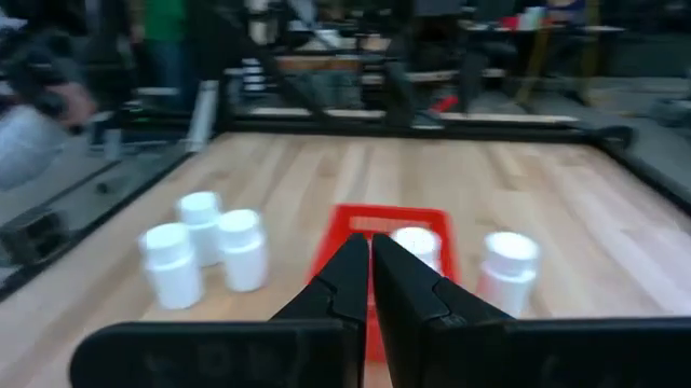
[request] In this frame rotated by 180 degrees, is the bottle @ 510,264 to the right or left of the round white cap @ 200,204?
Options: left | right
[reply] left
[request] To tow the bottle @ 510,264 toward the nearer side edge of the picture, do you pull it right?
Options: no | yes
[reply] yes
[request] Suppose the round white cap @ 200,204 and a cup placed at the exact middle of the image trade positions. Which way does the cup travel, right or left?
Options: left | right
[reply] left
[request] Which side of the photo, top or bottom, should a crop start from so that the bottle @ 510,264 disappears before the round white cap @ 200,204?
Options: top | bottom
[reply] bottom
[request] If you read the image row by row starting at the top edge, which of the round white cap @ 200,204 or the bottle @ 510,264 comes up first?
Options: the bottle | the round white cap
[reply] the round white cap
